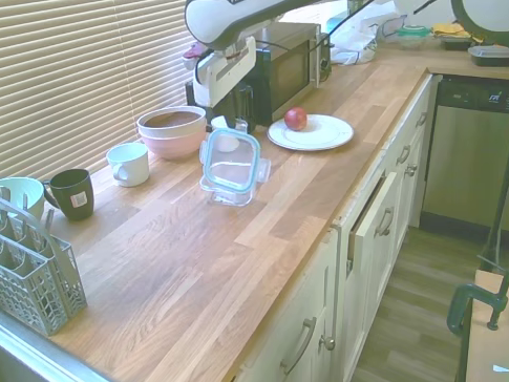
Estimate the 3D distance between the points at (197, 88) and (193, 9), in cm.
16.9
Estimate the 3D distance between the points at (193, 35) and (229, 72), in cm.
17.1
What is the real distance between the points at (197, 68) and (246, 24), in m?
0.170
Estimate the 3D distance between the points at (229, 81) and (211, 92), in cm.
6.7
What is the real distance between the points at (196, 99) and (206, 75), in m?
0.052
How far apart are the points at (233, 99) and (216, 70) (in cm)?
10.7
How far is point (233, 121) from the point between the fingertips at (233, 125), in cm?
2.1
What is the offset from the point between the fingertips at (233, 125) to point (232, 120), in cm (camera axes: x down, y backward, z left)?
-1.0, 2.0, 0.2
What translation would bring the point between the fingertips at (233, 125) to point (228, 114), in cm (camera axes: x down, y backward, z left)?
-2.0, 2.7, 1.0
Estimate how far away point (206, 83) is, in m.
0.721
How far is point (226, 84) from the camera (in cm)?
77.8
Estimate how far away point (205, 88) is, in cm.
72.6
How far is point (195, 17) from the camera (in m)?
0.592
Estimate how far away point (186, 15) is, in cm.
60.9
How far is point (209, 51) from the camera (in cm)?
72.8
